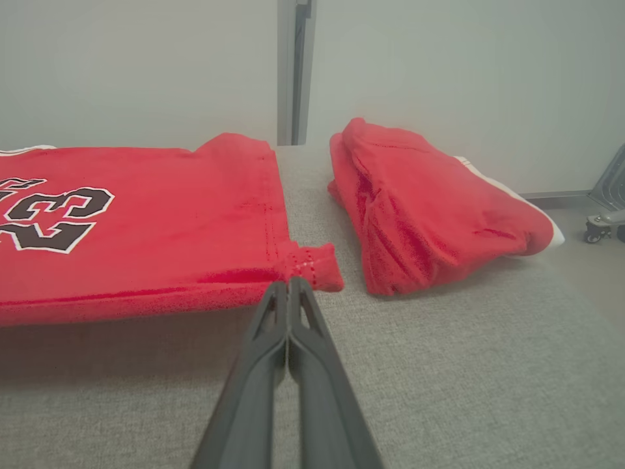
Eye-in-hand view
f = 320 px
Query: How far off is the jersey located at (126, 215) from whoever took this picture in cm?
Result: roughly 22.7 cm
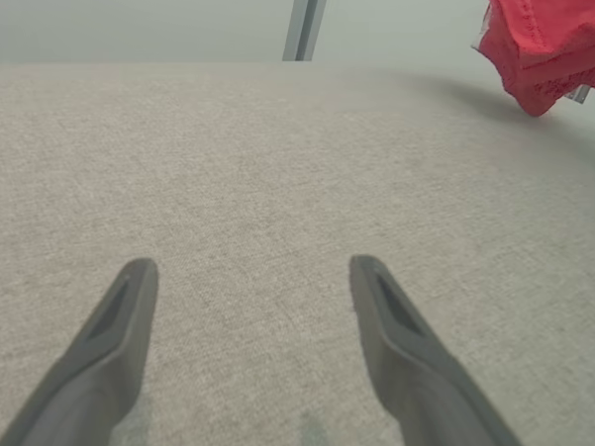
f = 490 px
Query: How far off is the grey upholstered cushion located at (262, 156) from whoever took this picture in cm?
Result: roughly 24.0 cm
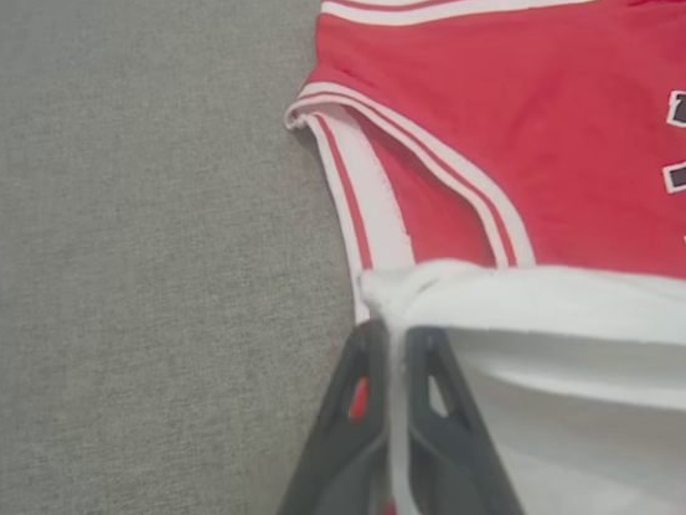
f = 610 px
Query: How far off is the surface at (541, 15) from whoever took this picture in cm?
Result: roughly 26.5 cm
